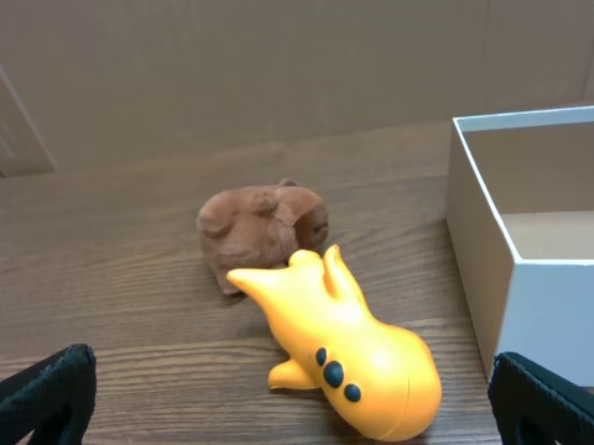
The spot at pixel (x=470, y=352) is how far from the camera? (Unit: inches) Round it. 10 inches
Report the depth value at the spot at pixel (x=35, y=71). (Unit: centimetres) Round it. 57 centimetres
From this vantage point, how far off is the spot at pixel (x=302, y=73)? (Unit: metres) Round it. 0.56 metres
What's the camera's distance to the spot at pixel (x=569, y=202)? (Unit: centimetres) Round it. 36 centimetres
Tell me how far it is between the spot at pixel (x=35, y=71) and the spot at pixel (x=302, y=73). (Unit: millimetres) 380 millimetres
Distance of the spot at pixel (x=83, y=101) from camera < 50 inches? yes
